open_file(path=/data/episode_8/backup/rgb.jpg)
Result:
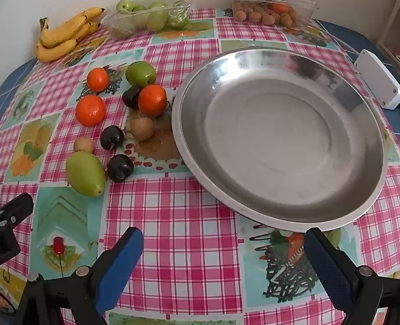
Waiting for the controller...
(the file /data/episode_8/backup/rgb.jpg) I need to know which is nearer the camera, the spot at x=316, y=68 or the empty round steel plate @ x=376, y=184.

The empty round steel plate @ x=376, y=184.

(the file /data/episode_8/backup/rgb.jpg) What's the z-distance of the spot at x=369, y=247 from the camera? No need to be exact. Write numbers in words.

Five inches.

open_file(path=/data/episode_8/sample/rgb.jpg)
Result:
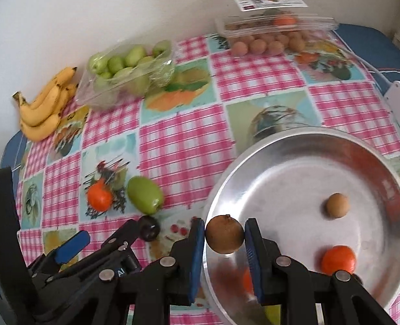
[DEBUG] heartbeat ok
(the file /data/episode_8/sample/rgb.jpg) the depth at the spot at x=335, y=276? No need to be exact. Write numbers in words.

Two inches.

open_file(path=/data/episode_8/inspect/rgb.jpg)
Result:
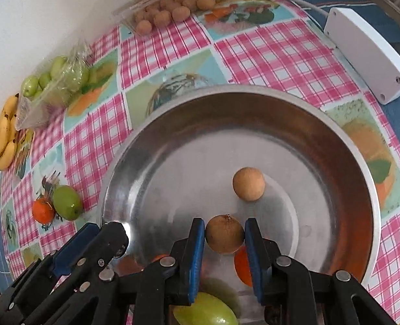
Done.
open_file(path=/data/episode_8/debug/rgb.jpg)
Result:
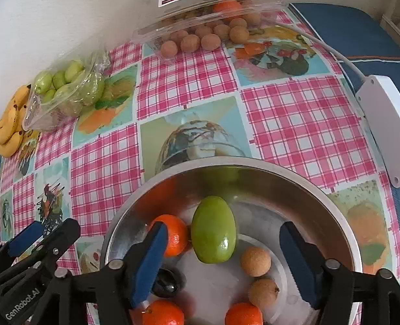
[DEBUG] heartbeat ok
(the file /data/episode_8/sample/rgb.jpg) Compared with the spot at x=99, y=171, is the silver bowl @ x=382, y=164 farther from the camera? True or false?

False.

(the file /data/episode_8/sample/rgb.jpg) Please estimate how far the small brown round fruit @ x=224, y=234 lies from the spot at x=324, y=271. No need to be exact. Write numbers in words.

Five inches.

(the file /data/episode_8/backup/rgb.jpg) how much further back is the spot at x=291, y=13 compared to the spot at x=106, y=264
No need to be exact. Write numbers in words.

Nine inches.

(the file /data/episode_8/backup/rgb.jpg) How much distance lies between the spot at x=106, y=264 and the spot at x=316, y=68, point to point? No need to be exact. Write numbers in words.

Twelve inches.

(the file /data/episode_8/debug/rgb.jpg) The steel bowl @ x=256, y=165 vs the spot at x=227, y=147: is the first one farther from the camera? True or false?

False.

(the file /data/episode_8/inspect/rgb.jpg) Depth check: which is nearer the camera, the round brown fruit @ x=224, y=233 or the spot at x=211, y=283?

The round brown fruit @ x=224, y=233.

